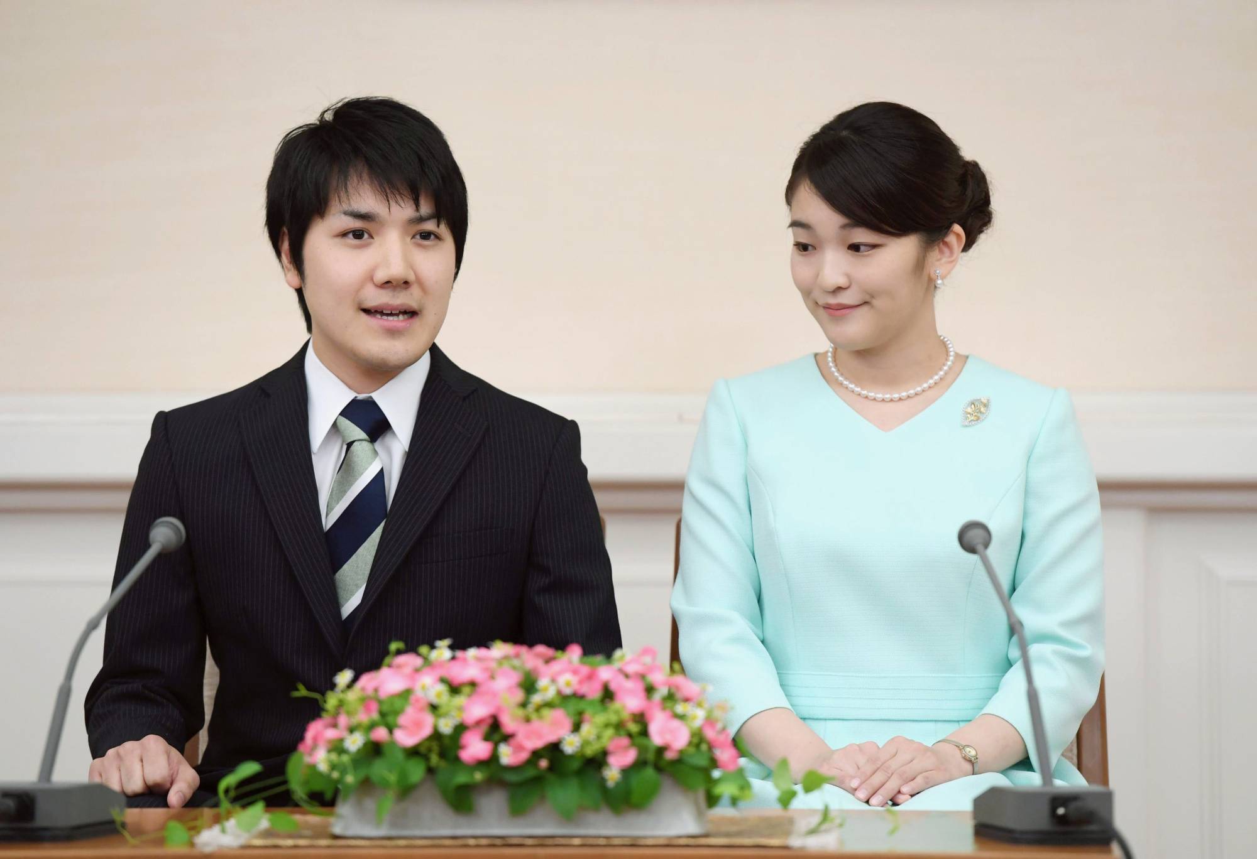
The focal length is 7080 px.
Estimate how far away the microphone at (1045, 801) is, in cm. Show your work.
Edges: (969, 521), (1125, 858)
Real size across the view ≈ 31.5 cm
Size in the image = sqrt((1125 - 969)^2 + (858 - 521)^2) = 371 px
Distance from the camera = focal length * real size / size in the image = 7080 * 31.5 / 371 = 601.1 cm
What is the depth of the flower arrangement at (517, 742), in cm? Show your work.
Edges: (287, 765), (746, 780)
Real size across the view ≈ 38.8 cm
Size in the image = sqrt((746 - 287)^2 + (780 - 765)^2) = 459 px
Distance from the camera = focal length * real size / size in the image = 7080 * 38.8 / 459 = 598.5 cm
